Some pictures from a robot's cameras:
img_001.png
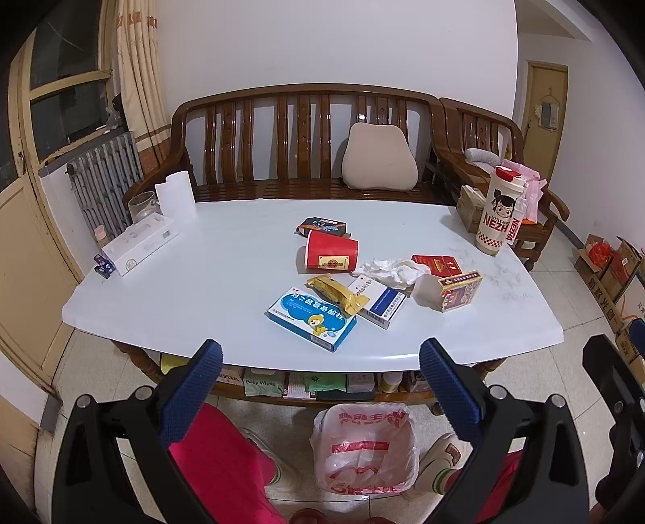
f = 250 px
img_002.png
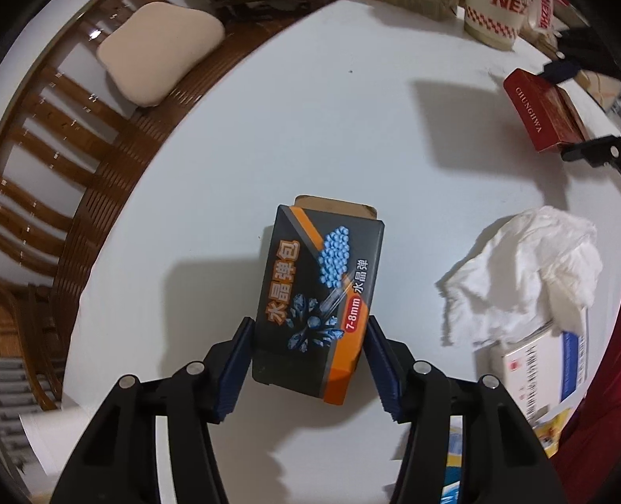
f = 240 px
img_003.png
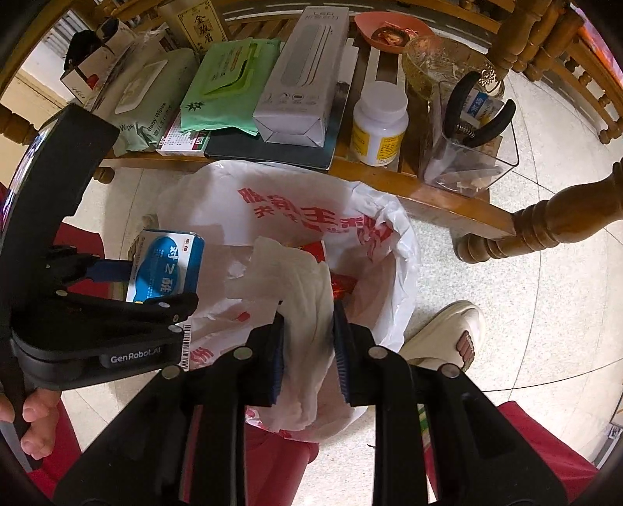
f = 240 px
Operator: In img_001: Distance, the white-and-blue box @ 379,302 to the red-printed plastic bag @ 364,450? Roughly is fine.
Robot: 54 cm.
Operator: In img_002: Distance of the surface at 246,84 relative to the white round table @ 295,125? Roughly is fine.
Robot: 9 cm.
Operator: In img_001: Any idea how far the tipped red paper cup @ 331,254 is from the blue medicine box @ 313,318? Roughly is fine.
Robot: 12 cm.
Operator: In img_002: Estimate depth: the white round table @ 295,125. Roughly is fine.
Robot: 17 cm.
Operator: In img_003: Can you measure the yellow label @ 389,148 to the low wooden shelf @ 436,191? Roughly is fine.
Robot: 8 cm.
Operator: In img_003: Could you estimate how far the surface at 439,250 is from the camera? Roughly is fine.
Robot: 39 cm.
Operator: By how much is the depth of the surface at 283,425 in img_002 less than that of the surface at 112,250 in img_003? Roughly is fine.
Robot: 34 cm.
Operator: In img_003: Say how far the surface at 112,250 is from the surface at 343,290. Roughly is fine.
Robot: 59 cm.
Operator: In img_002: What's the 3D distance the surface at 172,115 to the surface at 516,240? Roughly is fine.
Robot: 84 cm.
